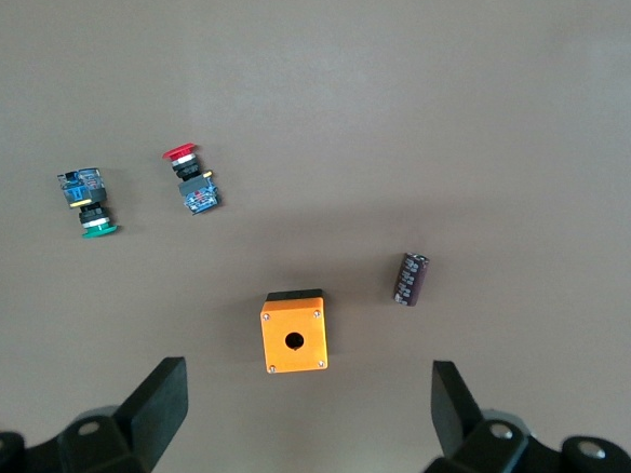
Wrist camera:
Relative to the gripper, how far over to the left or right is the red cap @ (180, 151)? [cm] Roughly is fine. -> 17 left
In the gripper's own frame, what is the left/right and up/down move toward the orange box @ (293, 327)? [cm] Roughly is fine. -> 4 left, 10 down
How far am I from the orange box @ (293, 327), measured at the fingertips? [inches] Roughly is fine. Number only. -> 13
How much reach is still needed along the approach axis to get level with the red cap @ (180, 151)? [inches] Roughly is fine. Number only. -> 13
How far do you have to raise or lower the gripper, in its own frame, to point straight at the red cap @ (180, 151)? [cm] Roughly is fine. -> 10 up
